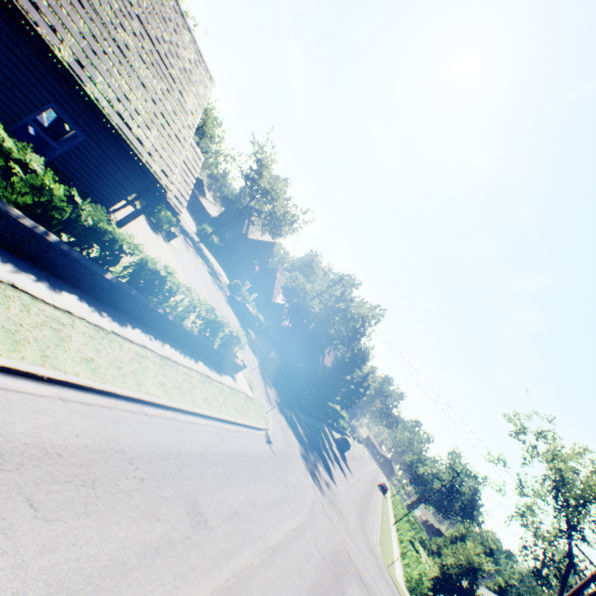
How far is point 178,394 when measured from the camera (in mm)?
9672

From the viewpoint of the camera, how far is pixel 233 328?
16.1 m

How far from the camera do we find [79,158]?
8922 millimetres

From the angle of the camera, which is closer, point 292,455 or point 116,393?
point 116,393

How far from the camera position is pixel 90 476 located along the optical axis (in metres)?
5.24

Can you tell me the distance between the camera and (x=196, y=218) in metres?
64.2

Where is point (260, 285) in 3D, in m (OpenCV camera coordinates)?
(-6.55, -2.18, 51.78)

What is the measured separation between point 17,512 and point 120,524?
1.75 m

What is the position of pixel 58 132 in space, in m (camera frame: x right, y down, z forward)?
(-11.28, -7.77, 14.02)

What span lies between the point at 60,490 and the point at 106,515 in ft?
3.06

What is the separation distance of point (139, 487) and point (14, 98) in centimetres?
968

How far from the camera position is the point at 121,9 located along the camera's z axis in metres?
8.85

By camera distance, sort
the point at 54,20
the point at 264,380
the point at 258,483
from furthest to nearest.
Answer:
the point at 264,380, the point at 258,483, the point at 54,20

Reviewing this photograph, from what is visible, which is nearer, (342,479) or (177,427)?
(177,427)

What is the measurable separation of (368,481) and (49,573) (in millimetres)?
54800

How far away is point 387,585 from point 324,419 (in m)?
21.5

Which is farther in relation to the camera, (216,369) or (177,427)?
(216,369)

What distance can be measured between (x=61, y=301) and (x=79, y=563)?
5528 mm

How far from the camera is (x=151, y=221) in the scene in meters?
23.2

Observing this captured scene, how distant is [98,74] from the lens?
8109mm

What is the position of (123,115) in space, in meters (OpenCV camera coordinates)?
(-5.21, -5.46, 8.89)

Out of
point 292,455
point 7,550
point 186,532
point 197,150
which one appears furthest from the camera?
point 292,455

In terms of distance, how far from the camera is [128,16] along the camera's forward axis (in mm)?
9109
